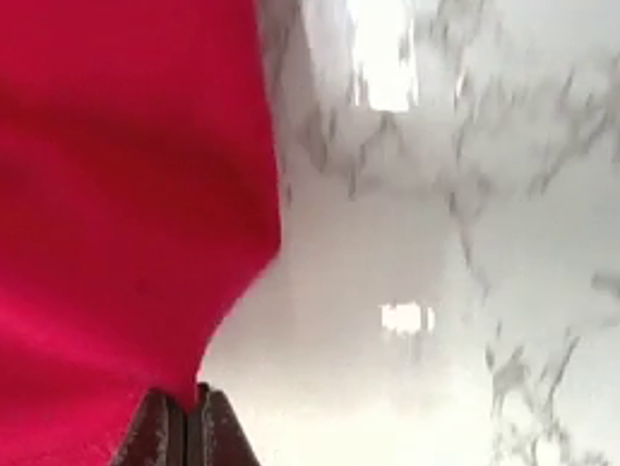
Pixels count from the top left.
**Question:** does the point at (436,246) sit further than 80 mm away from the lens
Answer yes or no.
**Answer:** yes

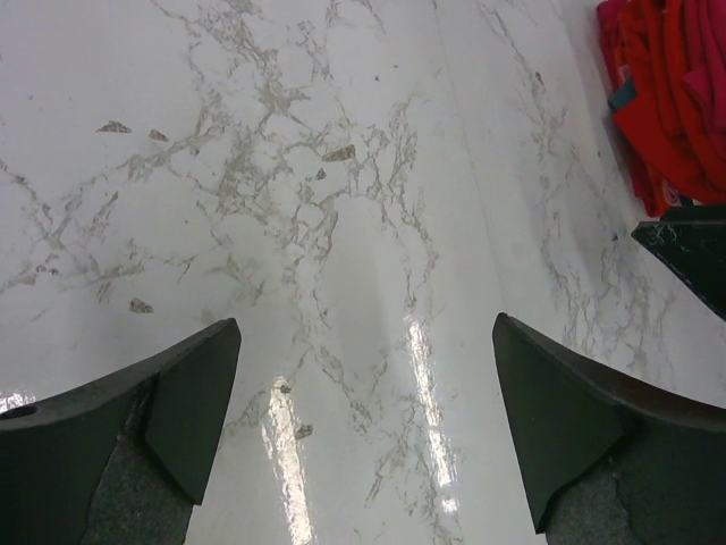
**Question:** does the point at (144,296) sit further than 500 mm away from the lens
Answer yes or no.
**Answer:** no

